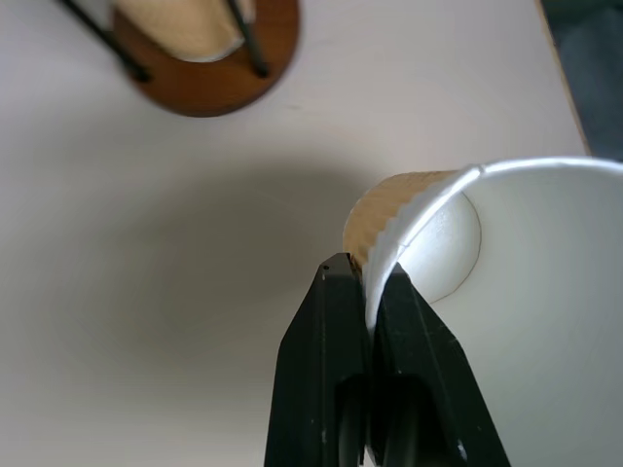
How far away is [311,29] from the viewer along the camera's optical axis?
0.23 m

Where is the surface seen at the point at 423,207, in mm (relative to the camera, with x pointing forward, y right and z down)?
(67, 19, -5)

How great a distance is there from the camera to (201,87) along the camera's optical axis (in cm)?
21.8

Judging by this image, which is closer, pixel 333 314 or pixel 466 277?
pixel 333 314

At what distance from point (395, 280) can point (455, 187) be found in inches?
0.77

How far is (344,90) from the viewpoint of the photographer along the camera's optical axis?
22.3 centimetres

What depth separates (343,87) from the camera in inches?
8.80

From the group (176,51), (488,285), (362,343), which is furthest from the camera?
(176,51)

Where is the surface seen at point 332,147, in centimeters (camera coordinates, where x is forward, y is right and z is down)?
(22.1, 1.2, -5.0)

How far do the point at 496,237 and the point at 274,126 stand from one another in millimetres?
136

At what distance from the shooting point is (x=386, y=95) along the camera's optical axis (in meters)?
0.22

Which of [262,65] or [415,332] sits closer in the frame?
[415,332]

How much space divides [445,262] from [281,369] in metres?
0.12

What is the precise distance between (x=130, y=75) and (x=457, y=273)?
0.700ft

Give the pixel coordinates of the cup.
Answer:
(526, 254)

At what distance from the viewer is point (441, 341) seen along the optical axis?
6.2 cm

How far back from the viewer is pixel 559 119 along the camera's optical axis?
216mm

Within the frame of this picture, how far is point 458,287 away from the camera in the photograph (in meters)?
0.16
